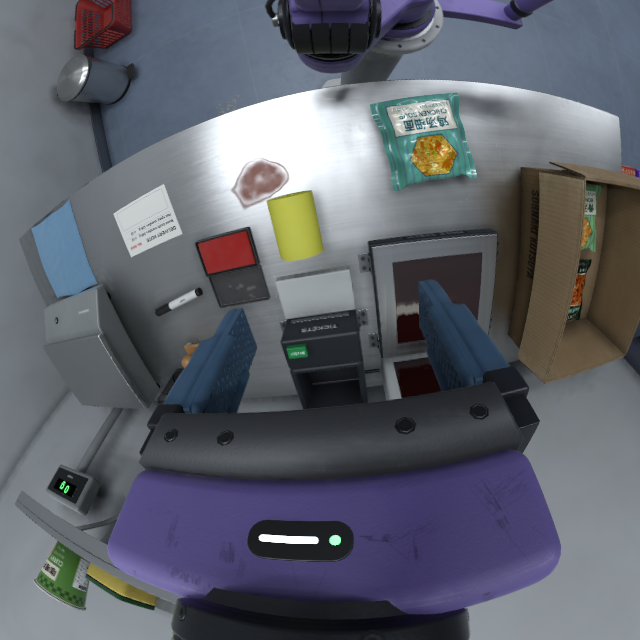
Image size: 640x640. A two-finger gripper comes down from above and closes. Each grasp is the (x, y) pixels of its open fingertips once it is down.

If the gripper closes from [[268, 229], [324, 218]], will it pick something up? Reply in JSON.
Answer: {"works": true}

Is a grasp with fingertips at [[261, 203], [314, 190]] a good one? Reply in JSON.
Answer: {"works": false, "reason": "off_balance"}

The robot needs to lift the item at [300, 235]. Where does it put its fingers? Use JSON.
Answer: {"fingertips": [[269, 230], [324, 219]]}

